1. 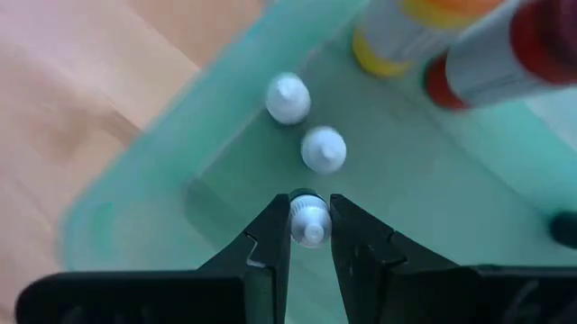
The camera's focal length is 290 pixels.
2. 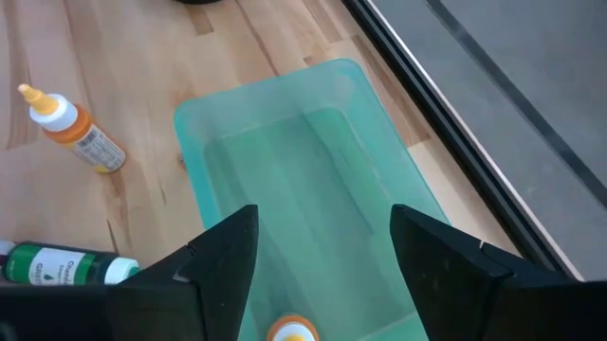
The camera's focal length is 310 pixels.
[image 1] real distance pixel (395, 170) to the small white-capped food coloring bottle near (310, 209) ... 0.072 m
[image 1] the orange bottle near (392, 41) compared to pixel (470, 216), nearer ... the orange bottle near (392, 41)
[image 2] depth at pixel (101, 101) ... 0.346 m
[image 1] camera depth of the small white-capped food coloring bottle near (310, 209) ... 0.097 m
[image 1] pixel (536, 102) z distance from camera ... 0.150 m
